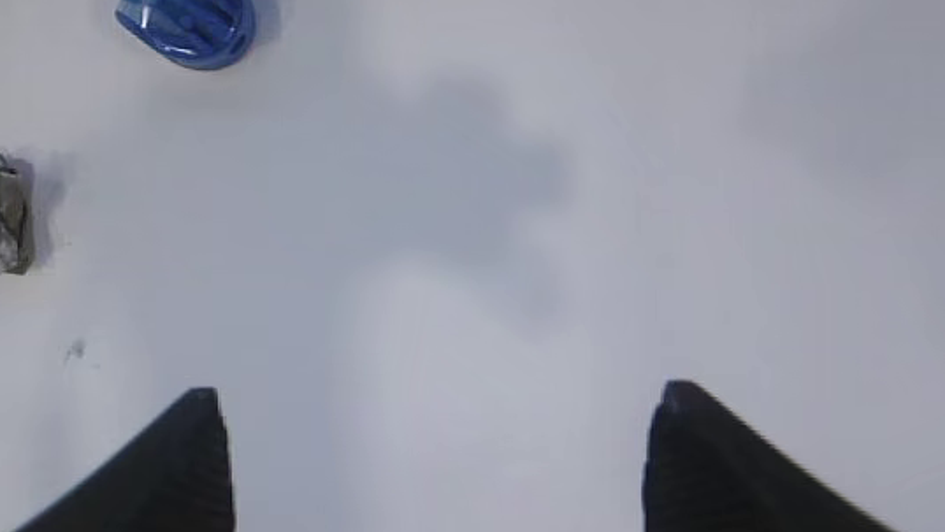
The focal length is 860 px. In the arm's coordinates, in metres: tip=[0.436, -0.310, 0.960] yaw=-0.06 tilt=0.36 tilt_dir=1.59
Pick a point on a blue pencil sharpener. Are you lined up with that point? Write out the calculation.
Blue pencil sharpener: pixel (185, 6)
Going straight down, the gripper lands at: (437, 267)
Error right in the image ≈ -0.081 m
Error up in the image ≈ 0.086 m
Image right, in the arm's axes = (cos(yaw), sin(yaw)) = (cos(-0.06), sin(-0.06)) = (0.998, -0.060)
Image up, in the arm's axes = (-sin(yaw), cos(yaw)) = (0.060, 0.998)
Move = error right × image right + error up × image up = -0.081 × (0.998, -0.060) + 0.086 × (0.060, 0.998) = (-0.076, 0.091) m
Target = tip + move = (0.436, -0.310) + (-0.076, 0.091) = (0.360, -0.219) m
Distance to move = √((-0.076)² + 0.091²) = 0.119 m
Lined up (within 0.02 m)? 0.119 ≥ 0.02, so no
